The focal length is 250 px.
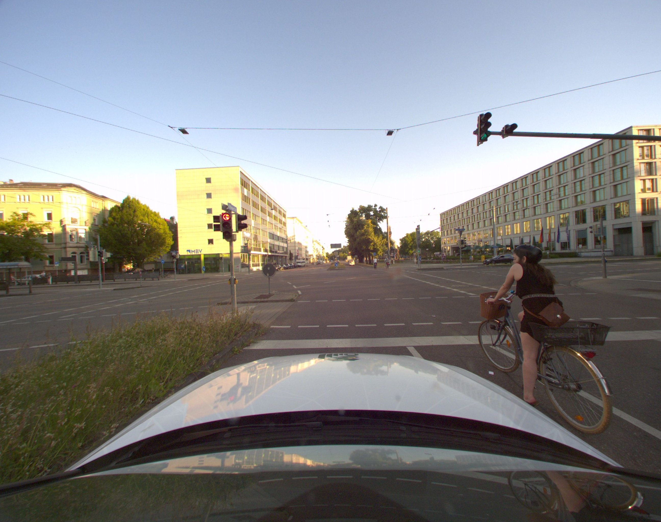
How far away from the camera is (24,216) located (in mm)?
38888

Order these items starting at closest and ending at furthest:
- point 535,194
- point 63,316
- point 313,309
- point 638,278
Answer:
point 313,309, point 63,316, point 638,278, point 535,194

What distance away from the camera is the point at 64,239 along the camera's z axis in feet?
145

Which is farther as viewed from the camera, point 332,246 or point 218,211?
point 218,211

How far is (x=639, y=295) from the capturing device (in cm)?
932

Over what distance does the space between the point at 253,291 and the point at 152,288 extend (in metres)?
11.4

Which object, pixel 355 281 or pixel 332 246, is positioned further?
pixel 332 246

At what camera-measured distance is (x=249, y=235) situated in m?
58.7

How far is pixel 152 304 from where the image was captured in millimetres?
11482

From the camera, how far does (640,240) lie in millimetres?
43693

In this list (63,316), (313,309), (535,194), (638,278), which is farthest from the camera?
(535,194)

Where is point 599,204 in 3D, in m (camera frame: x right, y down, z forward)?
(53.31, -11.04, 49.78)

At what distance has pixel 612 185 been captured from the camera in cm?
4738

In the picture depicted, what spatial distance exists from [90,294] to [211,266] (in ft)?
105

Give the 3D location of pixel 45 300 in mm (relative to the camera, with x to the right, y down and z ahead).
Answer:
(-18118, 2534, 15485)

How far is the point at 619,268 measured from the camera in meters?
19.3

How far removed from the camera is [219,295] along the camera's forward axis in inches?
519

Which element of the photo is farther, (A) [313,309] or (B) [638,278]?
(B) [638,278]

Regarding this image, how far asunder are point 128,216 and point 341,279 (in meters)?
47.4

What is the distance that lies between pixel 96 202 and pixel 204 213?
790 inches

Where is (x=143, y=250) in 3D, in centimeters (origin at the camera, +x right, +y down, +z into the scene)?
(-3623, -174, 4679)

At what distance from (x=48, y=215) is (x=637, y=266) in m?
80.6

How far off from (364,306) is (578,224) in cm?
7037
